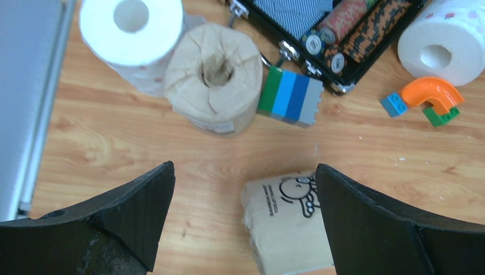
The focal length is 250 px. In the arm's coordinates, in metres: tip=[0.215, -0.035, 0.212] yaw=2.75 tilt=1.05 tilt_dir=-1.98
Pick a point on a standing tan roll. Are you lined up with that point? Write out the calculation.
Standing tan roll: pixel (216, 80)
Where the gripper would land, going straight down: (240, 175)
Gap right in the image ~ -0.029 m
Gap up in the image ~ 0.103 m
Image right, in the arm's axes = (cos(yaw), sin(yaw)) = (cos(2.75), sin(2.75)) = (-0.924, 0.382)
Image up, in the arm's axes = (-sin(yaw), cos(yaw)) = (-0.382, -0.924)
Move = gap right * image right + gap up * image up = -0.029 * (-0.924, 0.382) + 0.103 * (-0.382, -0.924) = (-0.013, -0.106) m
Target = tip + move = (0.215, -0.035) + (-0.013, -0.106) = (0.202, -0.141) m
Length of the move = sqrt((-0.013)**2 + (-0.106)**2) = 0.107 m
Lined up (within 0.02 m)? 0.107 >= 0.02, so no
